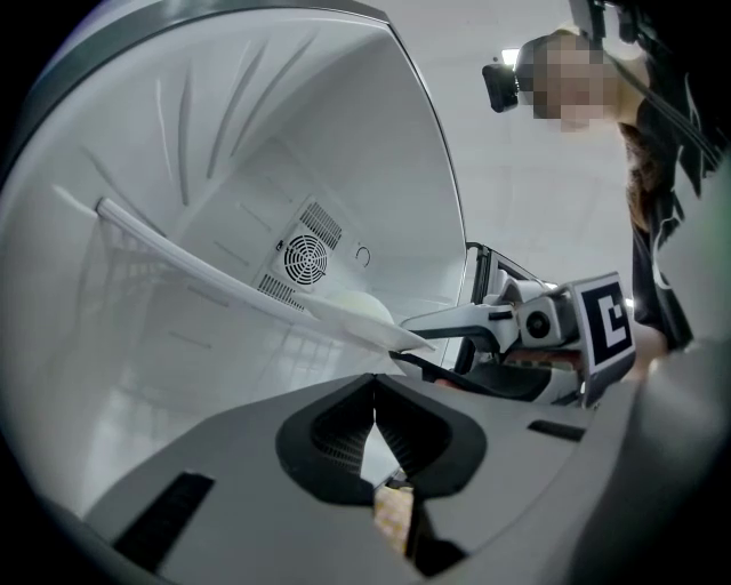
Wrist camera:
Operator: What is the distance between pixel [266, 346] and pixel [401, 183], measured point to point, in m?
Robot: 0.316 m
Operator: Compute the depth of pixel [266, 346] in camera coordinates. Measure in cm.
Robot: 23.5 cm
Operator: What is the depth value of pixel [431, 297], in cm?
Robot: 31.4 cm
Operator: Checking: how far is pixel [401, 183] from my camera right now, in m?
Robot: 0.224 m
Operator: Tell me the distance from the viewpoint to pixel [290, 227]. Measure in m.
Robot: 0.241 m
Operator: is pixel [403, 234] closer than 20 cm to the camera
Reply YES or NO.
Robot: NO
